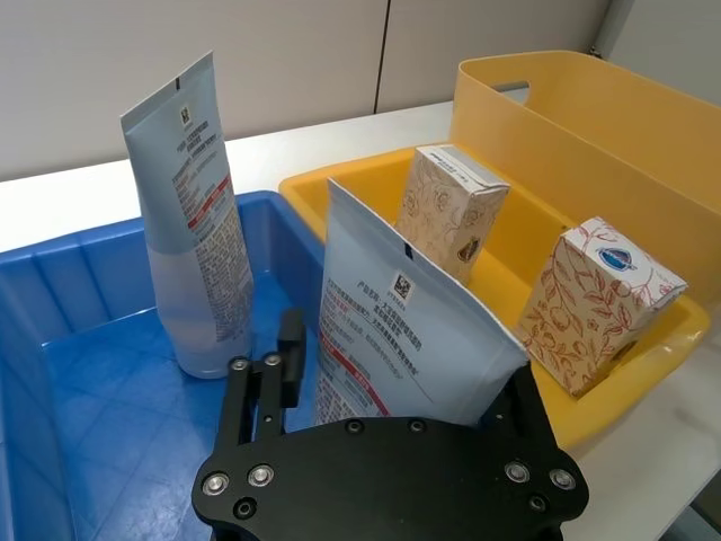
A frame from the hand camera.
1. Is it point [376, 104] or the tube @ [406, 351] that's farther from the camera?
point [376, 104]
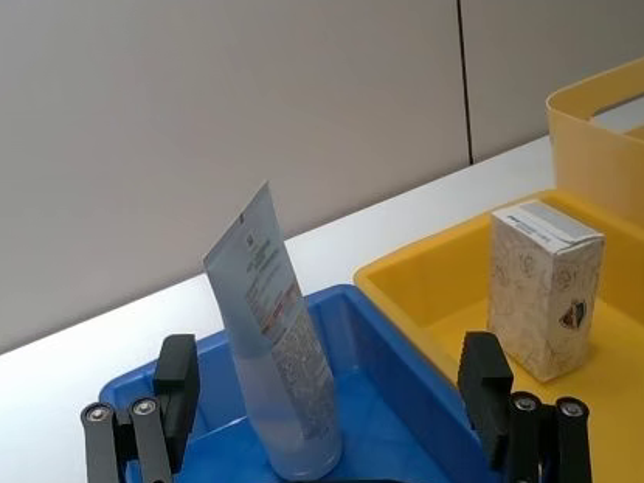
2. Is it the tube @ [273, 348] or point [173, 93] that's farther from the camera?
point [173, 93]
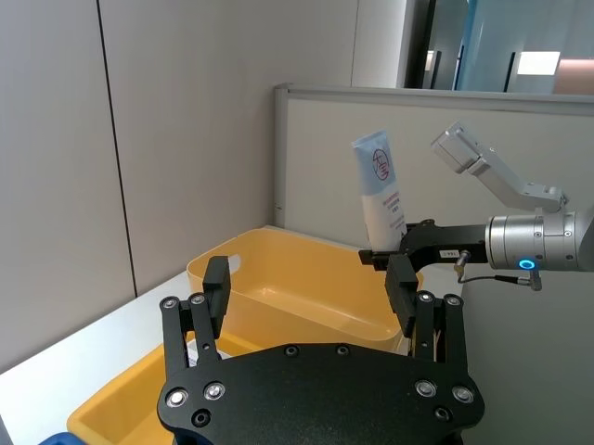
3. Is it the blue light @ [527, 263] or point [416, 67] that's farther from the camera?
point [416, 67]
